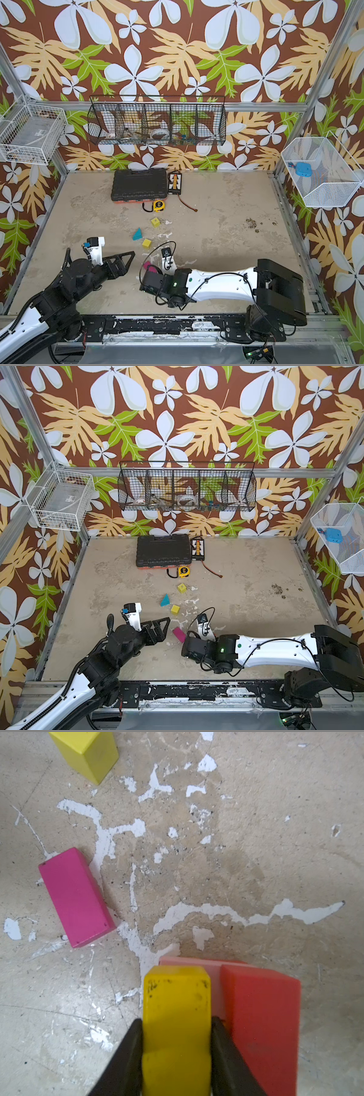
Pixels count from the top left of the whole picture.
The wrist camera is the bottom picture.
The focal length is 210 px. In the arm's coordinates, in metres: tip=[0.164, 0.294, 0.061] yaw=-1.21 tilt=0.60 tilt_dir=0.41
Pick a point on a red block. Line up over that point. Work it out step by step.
Red block: at (261, 1016)
Going straight down, the gripper lands at: (172, 1030)
Gap right in the image ~ 0.038 m
Gap up in the image ~ 0.008 m
Image right, in the arm's axes = (cos(yaw), sin(yaw)) = (cos(-1.21), sin(-1.21)) = (0.353, -0.936)
Image up, in the arm's axes = (-sin(yaw), cos(yaw)) = (0.936, 0.353)
Move = gap right * image right + gap up * image up = 0.038 * (0.353, -0.936) + 0.008 * (0.936, 0.353) = (0.021, -0.033) m
Goal = tip + move = (0.164, 0.294) + (0.021, -0.033) = (0.185, 0.261) m
Length of the move = sqrt(0.021**2 + (-0.033)**2) = 0.039 m
Lined up before the move (within 0.02 m)? 0.039 >= 0.02, so no
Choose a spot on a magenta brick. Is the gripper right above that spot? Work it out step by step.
Magenta brick: at (76, 896)
Going straight down, the gripper lands at: (172, 1030)
Gap right in the image ~ -0.067 m
Gap up in the image ~ 0.067 m
Image right, in the arm's axes = (cos(yaw), sin(yaw)) = (cos(-1.21), sin(-1.21)) = (0.353, -0.936)
Image up, in the arm's axes = (-sin(yaw), cos(yaw)) = (0.936, 0.353)
Move = gap right * image right + gap up * image up = -0.067 * (0.353, -0.936) + 0.067 * (0.936, 0.353) = (0.039, 0.086) m
Goal = tip + move = (0.164, 0.294) + (0.039, 0.086) = (0.203, 0.380) m
Length of the move = sqrt(0.039**2 + 0.086**2) = 0.094 m
Lined up (within 0.02 m)? 0.094 >= 0.02, so no
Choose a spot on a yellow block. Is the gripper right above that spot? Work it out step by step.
Yellow block: at (175, 1000)
Going straight down, the gripper lands at: (172, 1030)
Gap right in the image ~ 0.002 m
Gap up in the image ~ 0.014 m
Image right, in the arm's axes = (cos(yaw), sin(yaw)) = (cos(-1.21), sin(-1.21)) = (0.353, -0.936)
Image up, in the arm's axes = (-sin(yaw), cos(yaw)) = (0.936, 0.353)
Move = gap right * image right + gap up * image up = 0.002 * (0.353, -0.936) + 0.014 * (0.936, 0.353) = (0.014, 0.003) m
Goal = tip + move = (0.164, 0.294) + (0.014, 0.003) = (0.178, 0.297) m
Length of the move = sqrt(0.014**2 + 0.003**2) = 0.014 m
Lined up (within 0.02 m)? 0.014 < 0.02, so yes
